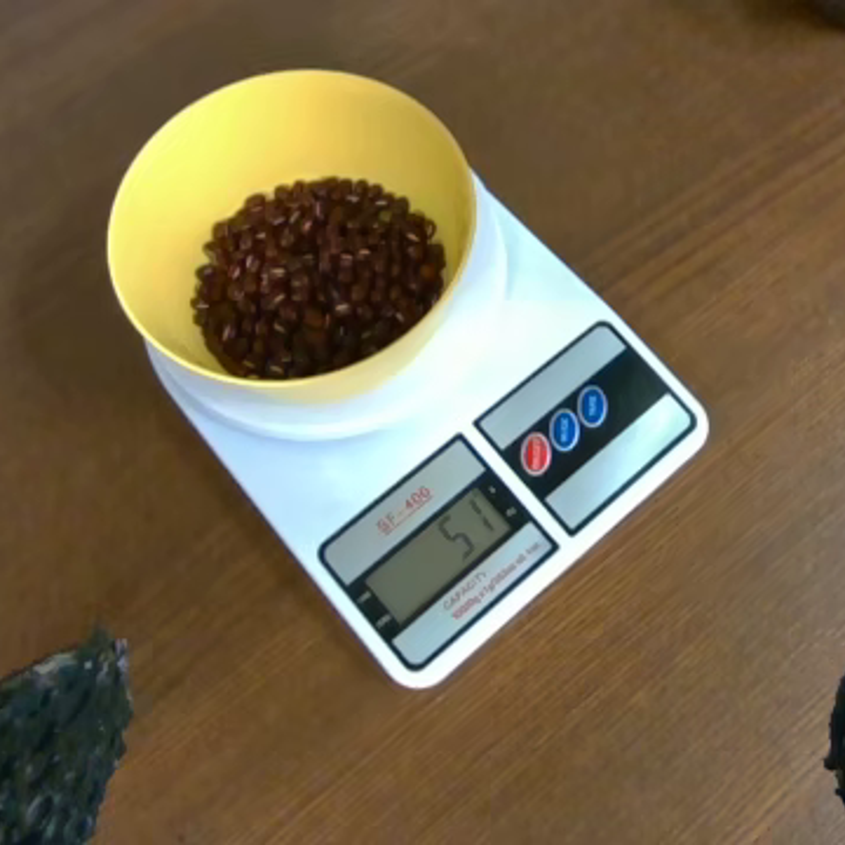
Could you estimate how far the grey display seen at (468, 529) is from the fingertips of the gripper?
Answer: Around 18.1 centimetres.
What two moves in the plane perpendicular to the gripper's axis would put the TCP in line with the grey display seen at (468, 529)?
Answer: 0.8 centimetres left, then 8.4 centimetres down.
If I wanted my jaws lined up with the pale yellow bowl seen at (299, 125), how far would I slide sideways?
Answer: 7.1 centimetres left.
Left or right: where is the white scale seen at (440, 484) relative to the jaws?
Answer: Left.
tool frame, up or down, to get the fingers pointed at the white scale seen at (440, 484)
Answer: Down.
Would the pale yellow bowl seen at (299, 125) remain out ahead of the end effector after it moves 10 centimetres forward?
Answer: Yep.
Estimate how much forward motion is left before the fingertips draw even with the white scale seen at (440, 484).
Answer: Around 17.0 centimetres.
